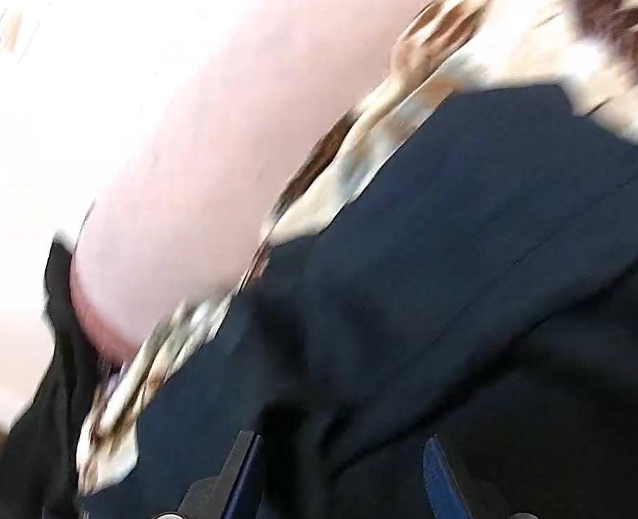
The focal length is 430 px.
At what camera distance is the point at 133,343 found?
572mm

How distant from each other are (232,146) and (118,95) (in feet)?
1.196

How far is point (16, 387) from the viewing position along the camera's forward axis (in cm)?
101.9

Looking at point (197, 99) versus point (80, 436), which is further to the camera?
point (80, 436)

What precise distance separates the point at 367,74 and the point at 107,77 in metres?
0.495

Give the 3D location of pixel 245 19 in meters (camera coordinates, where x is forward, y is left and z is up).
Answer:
(0.416, 0.081, 0.266)

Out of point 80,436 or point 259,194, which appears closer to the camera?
point 259,194

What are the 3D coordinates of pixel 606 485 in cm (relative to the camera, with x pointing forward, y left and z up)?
(9.4, -8.7, -6.4)

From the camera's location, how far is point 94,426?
53.6 centimetres

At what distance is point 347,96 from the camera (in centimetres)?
40.2

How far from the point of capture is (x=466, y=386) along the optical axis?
5.97 inches

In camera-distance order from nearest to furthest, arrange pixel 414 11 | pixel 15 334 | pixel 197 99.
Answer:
pixel 414 11, pixel 197 99, pixel 15 334

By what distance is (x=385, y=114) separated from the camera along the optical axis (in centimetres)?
36.5

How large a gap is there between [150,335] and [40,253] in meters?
0.473

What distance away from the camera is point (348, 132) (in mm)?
400

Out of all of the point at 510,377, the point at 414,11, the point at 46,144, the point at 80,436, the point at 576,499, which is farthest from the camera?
the point at 46,144

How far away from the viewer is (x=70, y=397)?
607 mm

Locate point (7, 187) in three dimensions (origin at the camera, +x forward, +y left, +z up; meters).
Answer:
(0.708, 0.637, 0.176)

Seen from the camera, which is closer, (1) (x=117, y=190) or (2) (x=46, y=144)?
(1) (x=117, y=190)

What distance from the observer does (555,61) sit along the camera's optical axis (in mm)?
249

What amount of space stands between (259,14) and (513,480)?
0.465m

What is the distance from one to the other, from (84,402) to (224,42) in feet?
1.888

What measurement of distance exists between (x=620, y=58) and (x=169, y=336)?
1.773 ft
